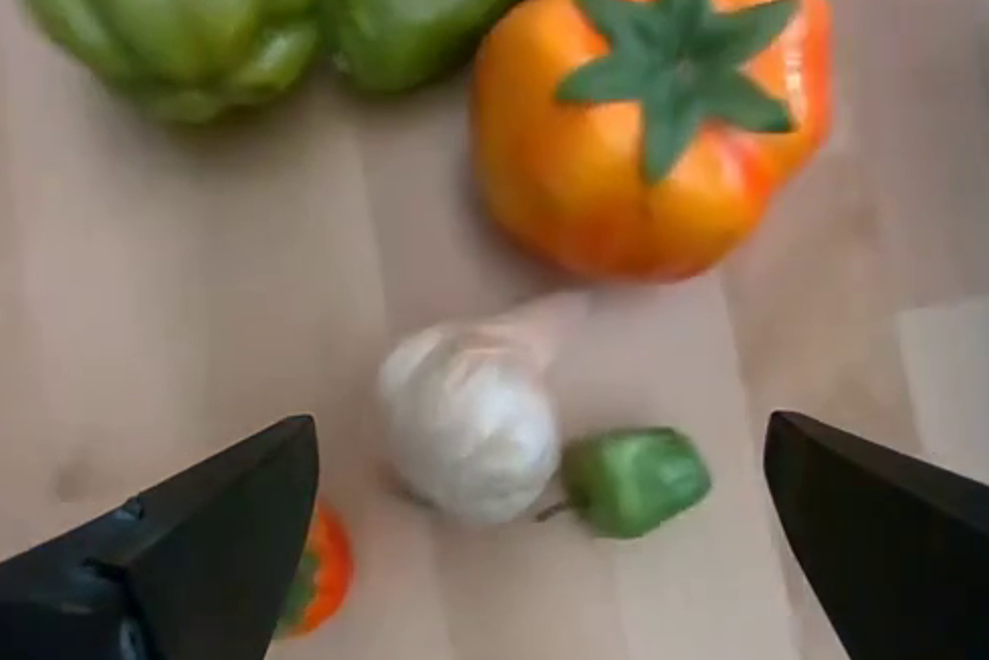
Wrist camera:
(1) A robot computes the horizontal offset from the green pepper at column 269, row 33 to the white garlic at column 465, row 424 in image pixels, with x increasing rightward. Is that offset positive or negative?
Solution: Positive
(2) Which side edge, left or right, would the orange tomato at column 652, row 120 leave the frame through if it took the longest horizontal path out?
Solution: Left
(3) Sliding the small red berry at column 321, row 564 straight sideways out of the frame, which way is the longer trip, right or left?
Solution: Right
(4) If a sideways scanning beam hits the white garlic at column 465, row 424 after the orange tomato at column 652, row 120, is it travelling toward the left or right?
Solution: Left
(5) Suppose the small red berry at column 321, row 564 moved straight down the image without any sideways drift. Would it end up in the left half of the frame?
Solution: Yes
